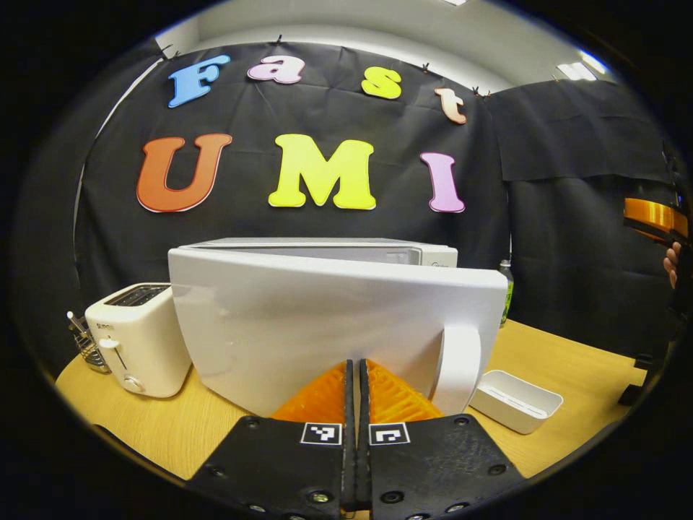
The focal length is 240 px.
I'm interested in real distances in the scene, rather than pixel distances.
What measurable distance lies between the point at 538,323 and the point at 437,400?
3.253 feet

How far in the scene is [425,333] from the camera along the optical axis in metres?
0.132

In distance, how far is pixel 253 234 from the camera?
0.605 metres

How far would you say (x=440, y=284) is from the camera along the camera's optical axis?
0.126 m

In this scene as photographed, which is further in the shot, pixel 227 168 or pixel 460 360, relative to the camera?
pixel 227 168

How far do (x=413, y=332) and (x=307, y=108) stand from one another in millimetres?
830

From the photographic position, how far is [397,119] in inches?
28.27

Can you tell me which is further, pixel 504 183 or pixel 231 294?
pixel 504 183

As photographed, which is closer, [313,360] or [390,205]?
[313,360]

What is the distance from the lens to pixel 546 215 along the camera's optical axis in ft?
2.182

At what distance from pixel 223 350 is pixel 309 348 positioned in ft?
0.342

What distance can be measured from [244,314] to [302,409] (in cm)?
10.6

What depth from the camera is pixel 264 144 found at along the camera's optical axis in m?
0.597

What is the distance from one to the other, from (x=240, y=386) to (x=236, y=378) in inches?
0.62

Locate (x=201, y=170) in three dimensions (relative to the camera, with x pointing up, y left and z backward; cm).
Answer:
(29.5, 42.8, -52.8)

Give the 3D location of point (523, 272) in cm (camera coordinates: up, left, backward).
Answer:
(-5.9, -76.2, -78.1)

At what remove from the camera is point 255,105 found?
56.2cm

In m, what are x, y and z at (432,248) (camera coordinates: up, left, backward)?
(0.019, -0.125, -0.319)

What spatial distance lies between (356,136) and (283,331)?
76.7cm

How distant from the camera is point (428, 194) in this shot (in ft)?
2.459

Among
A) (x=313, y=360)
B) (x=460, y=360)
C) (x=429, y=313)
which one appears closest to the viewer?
(x=460, y=360)

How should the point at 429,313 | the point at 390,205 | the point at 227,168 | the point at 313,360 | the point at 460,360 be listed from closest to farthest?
the point at 460,360 < the point at 429,313 < the point at 313,360 < the point at 227,168 < the point at 390,205

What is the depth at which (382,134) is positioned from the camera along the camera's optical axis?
71.4 centimetres
